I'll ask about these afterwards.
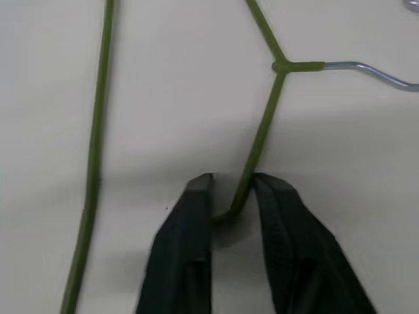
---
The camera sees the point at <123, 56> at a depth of 0.119 meters.
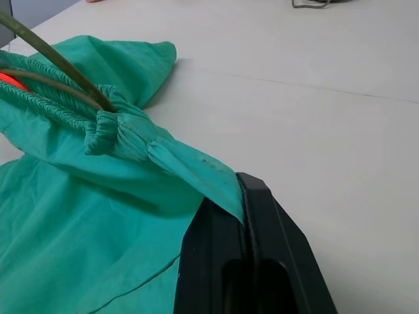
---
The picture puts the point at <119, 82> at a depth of 0.273 meters.
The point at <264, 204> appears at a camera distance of 0.069 meters.
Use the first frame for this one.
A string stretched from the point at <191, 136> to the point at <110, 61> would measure 0.054 meters.
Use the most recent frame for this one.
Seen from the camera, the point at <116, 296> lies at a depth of 0.110 meters.
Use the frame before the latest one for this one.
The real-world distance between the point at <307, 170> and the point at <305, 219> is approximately 0.038 meters.
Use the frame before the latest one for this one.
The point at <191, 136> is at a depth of 0.108 meters.
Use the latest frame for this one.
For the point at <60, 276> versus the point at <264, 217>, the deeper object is the point at <60, 276>.
